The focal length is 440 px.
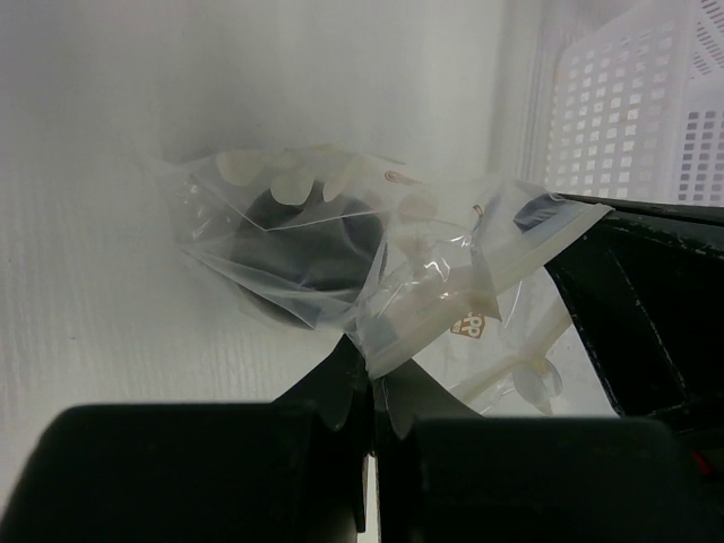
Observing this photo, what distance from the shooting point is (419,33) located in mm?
262

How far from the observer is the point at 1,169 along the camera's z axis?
0.149 meters

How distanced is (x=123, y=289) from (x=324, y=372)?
0.122 meters

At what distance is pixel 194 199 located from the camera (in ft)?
0.628

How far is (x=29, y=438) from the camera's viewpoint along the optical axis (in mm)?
164

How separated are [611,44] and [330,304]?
0.274 m

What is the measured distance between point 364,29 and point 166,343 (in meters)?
0.189

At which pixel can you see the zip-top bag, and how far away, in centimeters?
(283,243), 21.8 centimeters

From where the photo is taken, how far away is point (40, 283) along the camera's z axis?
0.525ft

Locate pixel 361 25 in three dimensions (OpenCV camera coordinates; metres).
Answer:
(-0.003, -0.132, 0.235)

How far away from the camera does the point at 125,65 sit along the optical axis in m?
0.168

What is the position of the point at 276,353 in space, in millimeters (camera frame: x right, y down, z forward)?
(-47, 42, 228)

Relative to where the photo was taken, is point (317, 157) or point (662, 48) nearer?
point (317, 157)

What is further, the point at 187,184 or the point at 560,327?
the point at 560,327

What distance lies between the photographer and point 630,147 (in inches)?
11.46

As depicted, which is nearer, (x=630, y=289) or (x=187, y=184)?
(x=630, y=289)

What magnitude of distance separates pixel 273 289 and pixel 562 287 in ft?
0.430

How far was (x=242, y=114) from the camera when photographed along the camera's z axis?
0.200 meters
